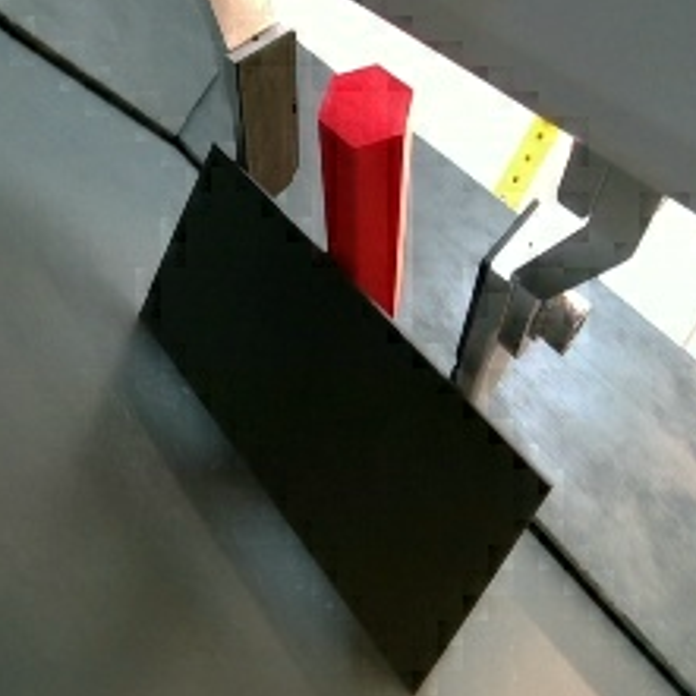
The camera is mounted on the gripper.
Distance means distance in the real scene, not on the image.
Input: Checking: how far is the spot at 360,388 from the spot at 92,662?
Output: 2.9 inches
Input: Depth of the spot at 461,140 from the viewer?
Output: 21.9 inches
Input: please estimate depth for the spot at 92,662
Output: 2.6 inches
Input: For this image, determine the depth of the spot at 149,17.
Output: 17.1 inches
